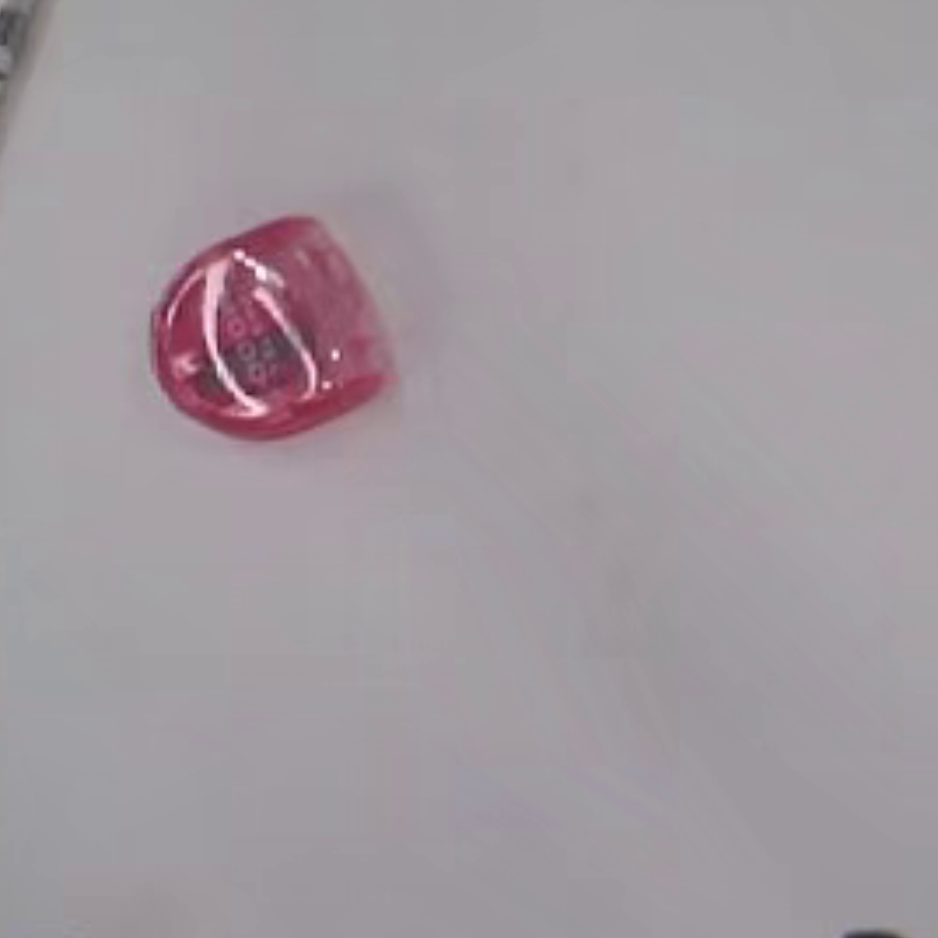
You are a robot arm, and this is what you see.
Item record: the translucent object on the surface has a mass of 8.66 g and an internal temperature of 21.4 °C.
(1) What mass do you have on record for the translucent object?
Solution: Its recorded mass is 8.66 g.
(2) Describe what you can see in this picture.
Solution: A small, shiny, translucent pinkish-red object with a rounded end lies on a plain pale grey surface, with bits of dark objects just visible at the top-left and bottom-right edges.
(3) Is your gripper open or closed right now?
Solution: I can't tell from this view
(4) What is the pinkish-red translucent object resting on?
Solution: It is resting on a plain, pale grey surface.
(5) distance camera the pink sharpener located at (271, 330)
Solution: 31.8 cm
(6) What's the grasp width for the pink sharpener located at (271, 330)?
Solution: 4.3 cm
